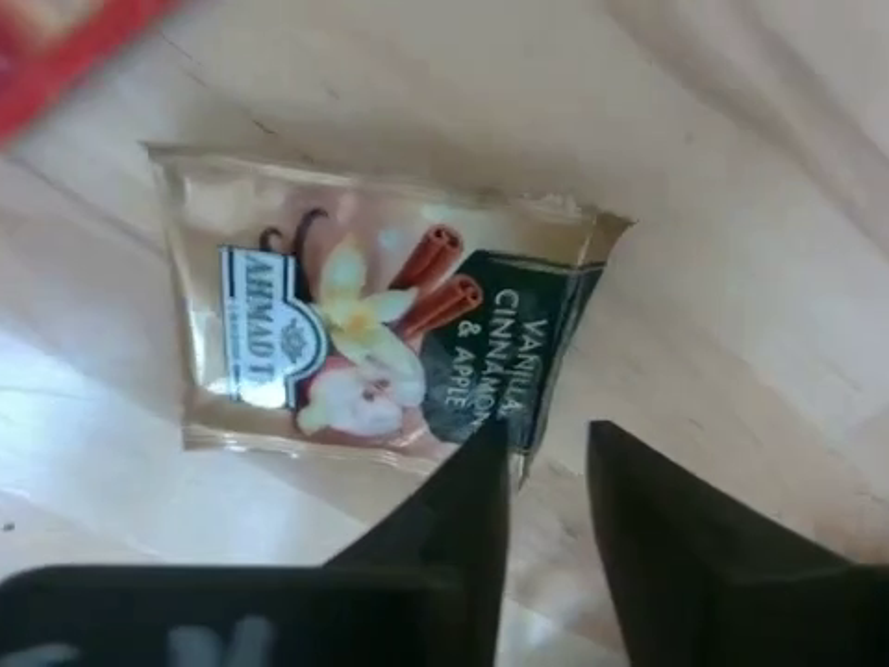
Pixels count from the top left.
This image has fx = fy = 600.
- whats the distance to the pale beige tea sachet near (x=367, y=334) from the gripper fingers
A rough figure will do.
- Close to 0.04m.
